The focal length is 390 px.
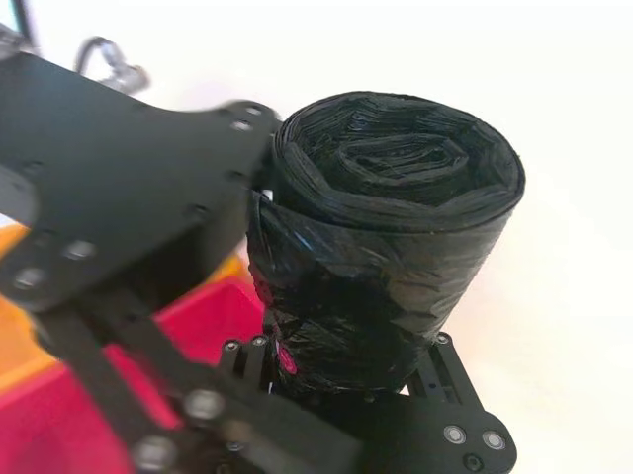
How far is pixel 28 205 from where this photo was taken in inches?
3.74

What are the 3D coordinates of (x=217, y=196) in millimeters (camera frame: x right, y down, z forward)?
(-25, -10, 96)

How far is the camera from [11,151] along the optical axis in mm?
96

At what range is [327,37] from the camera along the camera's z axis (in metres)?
0.261

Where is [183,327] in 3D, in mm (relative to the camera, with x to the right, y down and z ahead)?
(-134, 90, 384)

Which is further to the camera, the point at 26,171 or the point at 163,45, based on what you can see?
the point at 163,45

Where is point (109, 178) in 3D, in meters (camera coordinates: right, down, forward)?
(-0.051, -0.014, 0.094)

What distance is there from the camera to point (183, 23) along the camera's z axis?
35.9 centimetres

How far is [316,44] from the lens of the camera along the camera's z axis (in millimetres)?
269

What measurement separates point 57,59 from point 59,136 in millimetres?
628

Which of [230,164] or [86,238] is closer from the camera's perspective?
[86,238]

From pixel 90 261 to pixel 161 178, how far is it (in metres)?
0.028

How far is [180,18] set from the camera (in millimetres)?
360

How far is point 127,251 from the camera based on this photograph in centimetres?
8.0

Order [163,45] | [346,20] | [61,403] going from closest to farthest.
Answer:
1. [346,20]
2. [61,403]
3. [163,45]

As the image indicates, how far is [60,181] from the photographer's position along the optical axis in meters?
0.092

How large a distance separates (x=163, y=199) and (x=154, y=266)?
17 mm

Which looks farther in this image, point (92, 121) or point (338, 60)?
point (338, 60)

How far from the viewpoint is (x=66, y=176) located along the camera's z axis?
0.093 meters

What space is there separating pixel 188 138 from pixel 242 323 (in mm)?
327

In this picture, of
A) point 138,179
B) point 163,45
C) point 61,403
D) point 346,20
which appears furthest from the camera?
point 163,45

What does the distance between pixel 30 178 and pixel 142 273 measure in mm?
39
